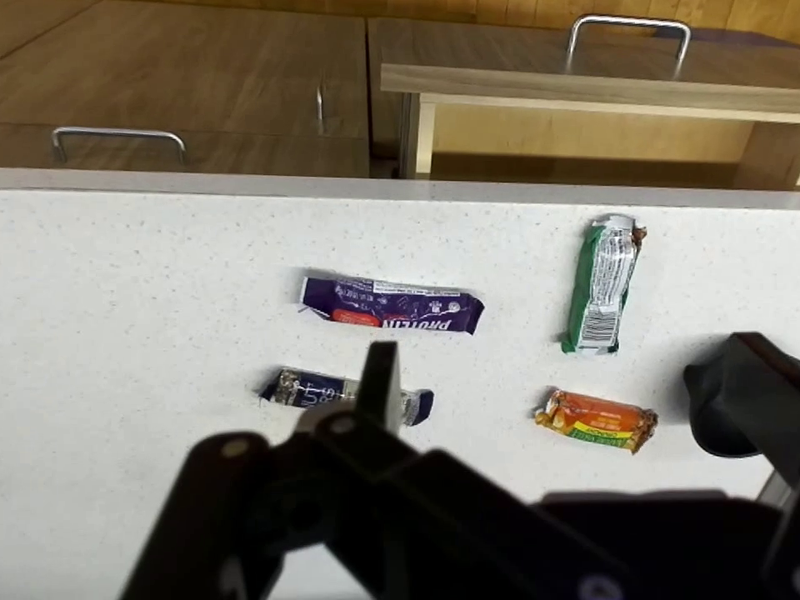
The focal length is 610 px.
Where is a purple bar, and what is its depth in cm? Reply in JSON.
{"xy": [393, 307], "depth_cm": 48.4}
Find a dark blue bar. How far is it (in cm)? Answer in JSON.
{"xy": [310, 388], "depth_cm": 53.6}
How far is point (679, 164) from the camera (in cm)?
63.9
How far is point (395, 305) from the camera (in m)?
0.485
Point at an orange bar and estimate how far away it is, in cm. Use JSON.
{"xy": [597, 418], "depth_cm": 59.7}
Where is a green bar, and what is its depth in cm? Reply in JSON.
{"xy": [602, 283], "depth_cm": 49.4}
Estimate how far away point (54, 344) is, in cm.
49.2
